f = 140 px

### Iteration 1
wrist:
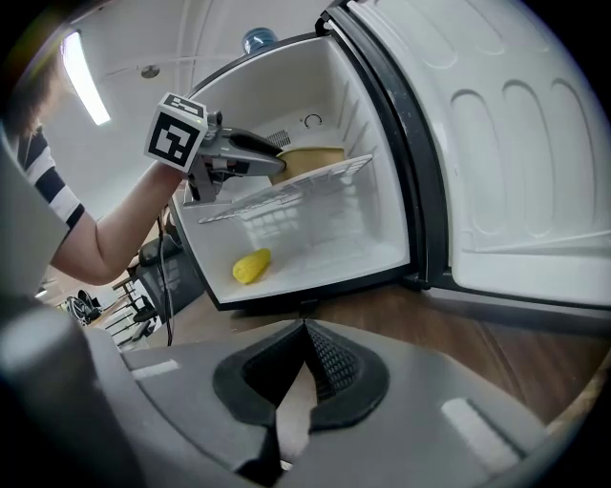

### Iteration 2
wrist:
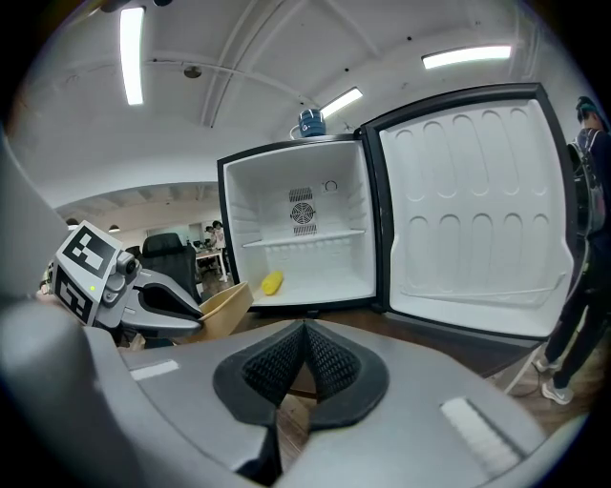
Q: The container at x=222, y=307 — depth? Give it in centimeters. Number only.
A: 19.1
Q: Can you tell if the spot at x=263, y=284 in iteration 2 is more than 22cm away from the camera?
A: Yes.
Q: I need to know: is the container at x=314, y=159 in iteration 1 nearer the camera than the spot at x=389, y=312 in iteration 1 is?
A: No.
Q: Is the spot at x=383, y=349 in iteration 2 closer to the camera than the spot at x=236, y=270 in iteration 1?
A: Yes.
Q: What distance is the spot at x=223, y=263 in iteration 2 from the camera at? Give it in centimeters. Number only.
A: 326.1
